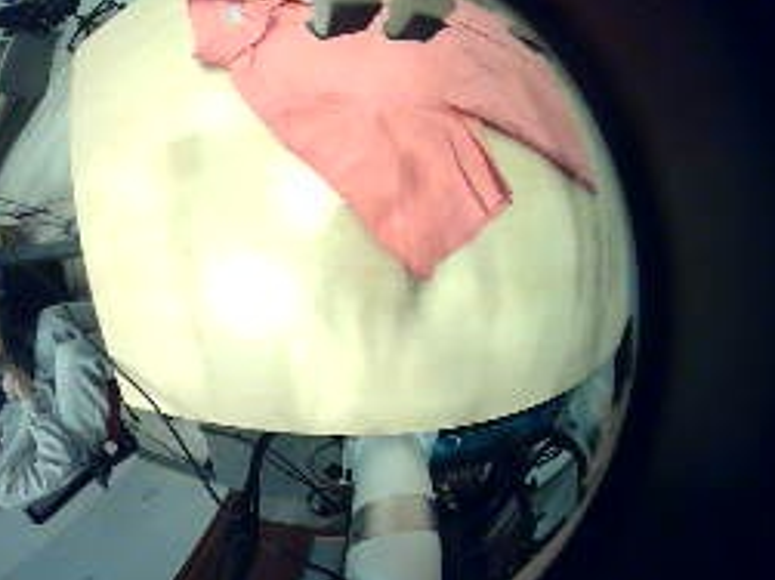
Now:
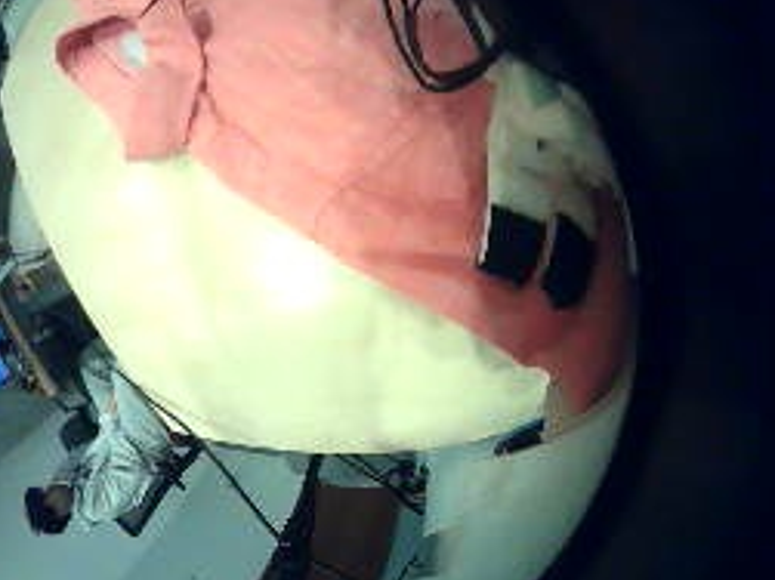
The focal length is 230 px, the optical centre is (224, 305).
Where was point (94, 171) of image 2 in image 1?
[162, 157]
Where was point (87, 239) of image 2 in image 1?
[127, 205]
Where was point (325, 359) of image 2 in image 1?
[294, 337]
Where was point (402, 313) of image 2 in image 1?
[351, 312]
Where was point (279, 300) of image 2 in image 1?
[274, 288]
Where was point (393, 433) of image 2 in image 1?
[332, 412]
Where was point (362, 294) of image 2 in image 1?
[328, 294]
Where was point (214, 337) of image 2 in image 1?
[213, 309]
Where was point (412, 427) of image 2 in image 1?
[347, 407]
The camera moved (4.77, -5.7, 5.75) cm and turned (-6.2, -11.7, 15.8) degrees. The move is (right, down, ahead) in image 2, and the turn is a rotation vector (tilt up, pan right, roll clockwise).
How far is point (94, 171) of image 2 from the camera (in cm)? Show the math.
Match in image 1: (162, 157)
Lens distortion: too large to triangulate
Depth: about 18.2 cm
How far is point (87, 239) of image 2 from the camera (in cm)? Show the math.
Match in image 1: (127, 205)
Lens distortion: too large to triangulate
Depth: about 23.6 cm
